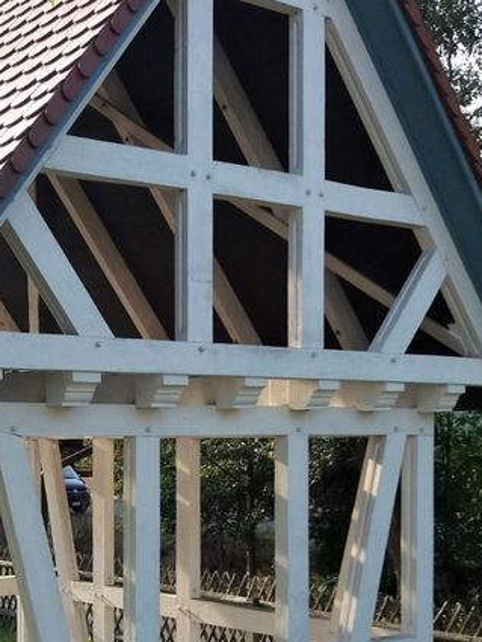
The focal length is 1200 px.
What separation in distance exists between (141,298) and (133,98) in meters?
1.75

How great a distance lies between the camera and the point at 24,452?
18.8 feet

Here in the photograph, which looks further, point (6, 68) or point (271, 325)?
point (271, 325)

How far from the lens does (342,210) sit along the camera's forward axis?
22.8 ft

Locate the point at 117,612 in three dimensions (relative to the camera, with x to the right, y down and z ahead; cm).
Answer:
(-110, 260, 1046)

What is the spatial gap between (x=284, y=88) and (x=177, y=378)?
6.78ft

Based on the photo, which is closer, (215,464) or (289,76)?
(289,76)

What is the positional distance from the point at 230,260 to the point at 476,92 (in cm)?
1508

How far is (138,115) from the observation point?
26.4 ft

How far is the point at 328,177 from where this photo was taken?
7.71 meters

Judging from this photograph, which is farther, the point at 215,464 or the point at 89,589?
the point at 215,464

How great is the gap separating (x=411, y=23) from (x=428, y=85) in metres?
0.35

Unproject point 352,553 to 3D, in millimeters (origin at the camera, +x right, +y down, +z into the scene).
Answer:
(684, 1416, 7283)

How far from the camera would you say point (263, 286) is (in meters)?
8.59

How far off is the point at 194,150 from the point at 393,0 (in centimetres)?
157

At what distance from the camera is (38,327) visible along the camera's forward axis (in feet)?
31.7

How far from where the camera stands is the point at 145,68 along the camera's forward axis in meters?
7.56

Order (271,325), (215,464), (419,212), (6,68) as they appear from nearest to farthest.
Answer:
(6,68), (419,212), (271,325), (215,464)

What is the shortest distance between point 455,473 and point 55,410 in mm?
10397

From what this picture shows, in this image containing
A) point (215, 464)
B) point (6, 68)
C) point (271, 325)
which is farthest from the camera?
point (215, 464)

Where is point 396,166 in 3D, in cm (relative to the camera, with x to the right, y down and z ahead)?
(90, -89, 732)

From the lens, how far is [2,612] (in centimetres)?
1590

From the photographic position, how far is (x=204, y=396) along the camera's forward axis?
22.0 ft
